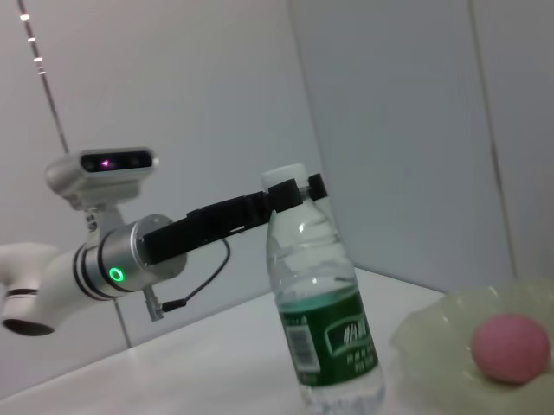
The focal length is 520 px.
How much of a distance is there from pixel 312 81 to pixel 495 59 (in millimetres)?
391

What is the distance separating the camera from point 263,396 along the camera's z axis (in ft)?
1.88

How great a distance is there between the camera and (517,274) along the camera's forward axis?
1.966 feet

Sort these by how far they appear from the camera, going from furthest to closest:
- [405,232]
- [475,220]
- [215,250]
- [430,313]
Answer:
[215,250]
[405,232]
[475,220]
[430,313]

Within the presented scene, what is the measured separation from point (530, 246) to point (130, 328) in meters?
0.59

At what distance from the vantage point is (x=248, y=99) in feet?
2.88

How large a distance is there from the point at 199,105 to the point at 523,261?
0.53 metres

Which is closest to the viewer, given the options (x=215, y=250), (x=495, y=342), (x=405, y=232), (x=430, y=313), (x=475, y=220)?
(x=495, y=342)

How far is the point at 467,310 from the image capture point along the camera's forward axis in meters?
0.56

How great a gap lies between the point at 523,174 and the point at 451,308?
15.9cm

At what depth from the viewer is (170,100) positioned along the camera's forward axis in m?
0.83

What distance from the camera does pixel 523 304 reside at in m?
0.55

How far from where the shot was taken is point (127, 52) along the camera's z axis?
79.5 cm

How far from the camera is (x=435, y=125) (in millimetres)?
648

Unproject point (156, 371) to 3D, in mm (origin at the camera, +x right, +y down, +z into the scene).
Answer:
(-170, 219, 710)

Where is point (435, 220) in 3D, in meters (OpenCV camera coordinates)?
(0.204, 0.015, 0.702)

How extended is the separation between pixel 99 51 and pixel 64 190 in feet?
1.28

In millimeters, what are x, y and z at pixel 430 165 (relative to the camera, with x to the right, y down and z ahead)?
(191, -56, 678)

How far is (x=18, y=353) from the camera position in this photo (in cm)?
75.6

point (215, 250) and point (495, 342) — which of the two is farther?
point (215, 250)

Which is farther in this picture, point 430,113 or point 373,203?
point 373,203

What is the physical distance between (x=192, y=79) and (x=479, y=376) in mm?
598

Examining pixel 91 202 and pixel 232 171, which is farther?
pixel 232 171
